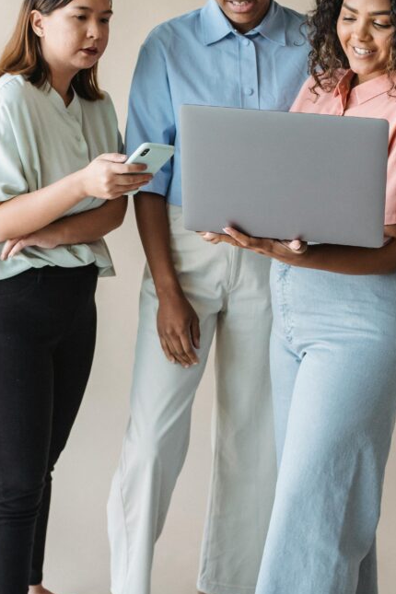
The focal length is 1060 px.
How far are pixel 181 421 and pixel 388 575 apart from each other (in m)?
0.90

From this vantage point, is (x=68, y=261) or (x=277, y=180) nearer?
(x=277, y=180)

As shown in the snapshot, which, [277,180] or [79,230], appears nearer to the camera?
[277,180]

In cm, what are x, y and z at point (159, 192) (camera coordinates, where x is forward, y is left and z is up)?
(237, 9, 23)

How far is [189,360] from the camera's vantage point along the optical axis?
2.40m

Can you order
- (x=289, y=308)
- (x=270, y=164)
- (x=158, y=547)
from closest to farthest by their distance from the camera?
(x=270, y=164)
(x=289, y=308)
(x=158, y=547)

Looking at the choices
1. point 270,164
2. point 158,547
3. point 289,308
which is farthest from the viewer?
point 158,547

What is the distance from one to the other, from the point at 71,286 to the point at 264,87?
2.04ft

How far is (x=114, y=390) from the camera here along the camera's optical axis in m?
3.43

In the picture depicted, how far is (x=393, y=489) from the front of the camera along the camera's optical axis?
3.34 m

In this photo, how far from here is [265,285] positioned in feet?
7.88

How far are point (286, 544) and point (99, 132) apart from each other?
94 centimetres

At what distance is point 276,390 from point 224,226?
0.50m

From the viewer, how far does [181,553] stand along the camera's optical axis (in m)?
3.07

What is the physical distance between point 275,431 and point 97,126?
77 centimetres

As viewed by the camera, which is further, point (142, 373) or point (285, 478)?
point (142, 373)

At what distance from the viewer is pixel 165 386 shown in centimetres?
243

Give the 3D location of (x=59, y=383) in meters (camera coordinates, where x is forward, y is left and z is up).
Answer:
(2.30, 0.30, -0.19)

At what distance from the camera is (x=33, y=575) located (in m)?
2.65

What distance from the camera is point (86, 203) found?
2.16 meters

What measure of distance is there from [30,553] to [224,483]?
560 mm

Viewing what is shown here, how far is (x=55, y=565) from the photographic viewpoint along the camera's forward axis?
296cm

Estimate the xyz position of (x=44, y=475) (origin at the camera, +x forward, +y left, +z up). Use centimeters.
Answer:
(225, 32, -38)
